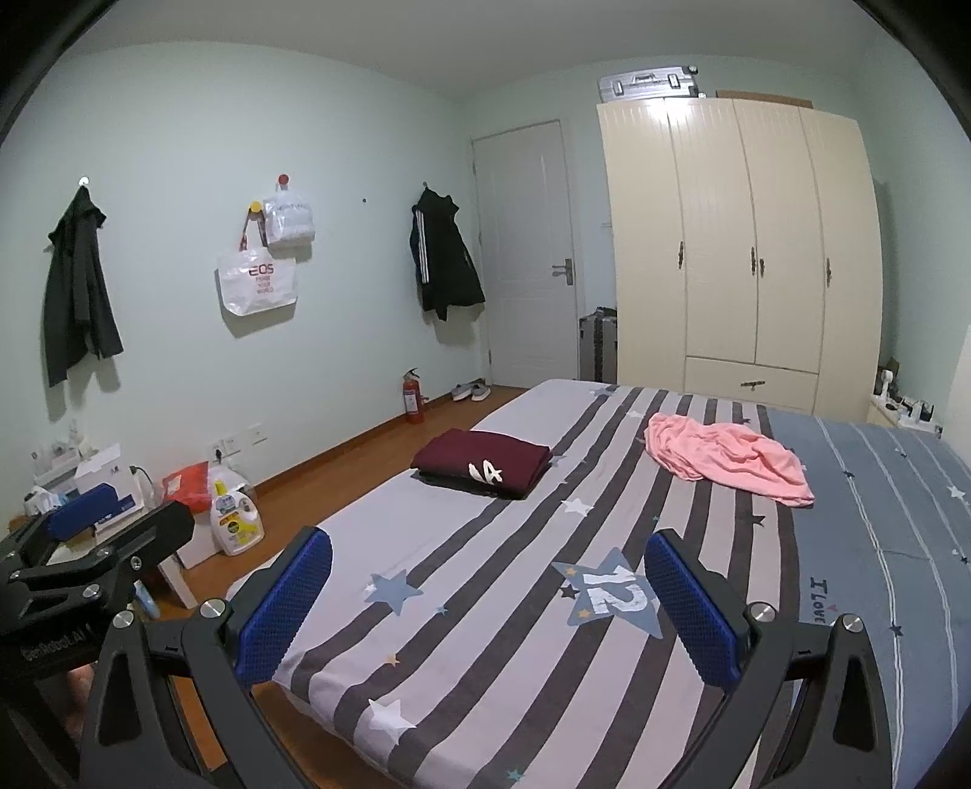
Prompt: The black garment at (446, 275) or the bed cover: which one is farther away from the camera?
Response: The black garment.

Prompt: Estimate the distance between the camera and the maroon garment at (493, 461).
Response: Approximately 0.851 metres.

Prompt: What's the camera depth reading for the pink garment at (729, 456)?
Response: Approximately 0.797 metres.

